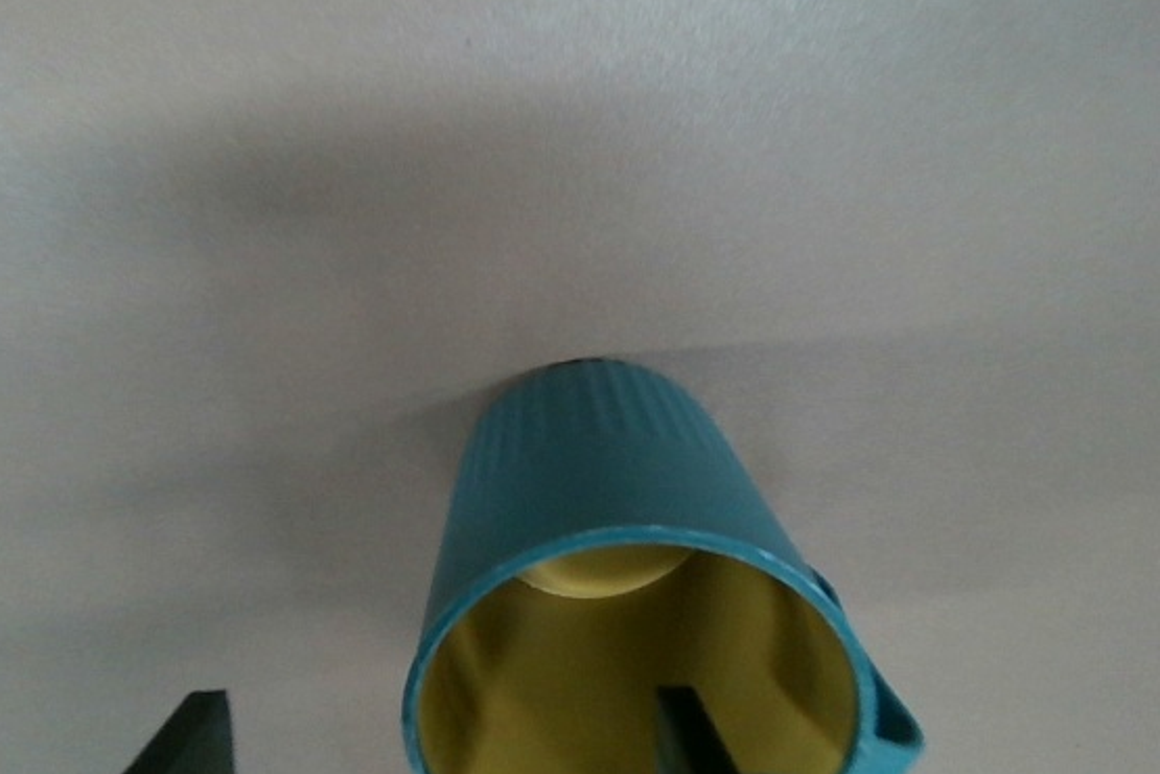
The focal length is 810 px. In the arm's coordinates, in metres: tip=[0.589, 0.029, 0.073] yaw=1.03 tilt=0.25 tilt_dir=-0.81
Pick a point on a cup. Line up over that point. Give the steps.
Cup: pixel (446, 716)
Going straight down, the gripper lands at: (443, 710)
Gap right in the image ~ 0.000 m
Gap up in the image ~ -0.004 m
Image right, in the arm's axes = (cos(yaw), sin(yaw)) = (cos(1.03), sin(1.03)) = (0.515, 0.857)
Image up, in the arm's axes = (-sin(yaw), cos(yaw)) = (-0.857, 0.515)
Move = gap right * image right + gap up * image up = 0.000 * (0.515, 0.857) + (-0.004) * (-0.857, 0.515) = (0.003, -0.002) m
Target = tip + move = (0.589, 0.029) + (0.003, -0.002) = (0.592, 0.027) m
Length of the move = sqrt(0.003**2 + (-0.002)**2) = 0.004 m
Lined up before the move (within 0.02 m)? 0.004 < 0.02, so yes
